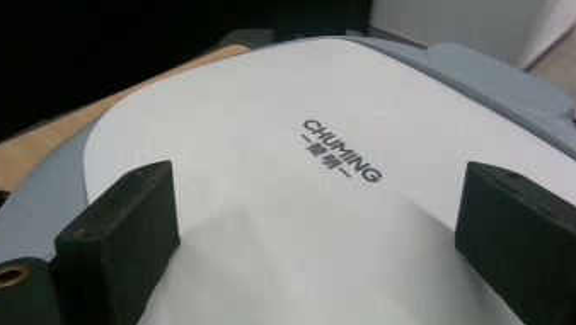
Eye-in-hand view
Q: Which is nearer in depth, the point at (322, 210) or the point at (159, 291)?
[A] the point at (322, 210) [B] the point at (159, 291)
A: B
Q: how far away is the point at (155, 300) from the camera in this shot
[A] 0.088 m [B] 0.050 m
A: A
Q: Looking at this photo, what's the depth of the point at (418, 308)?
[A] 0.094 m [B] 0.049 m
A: A
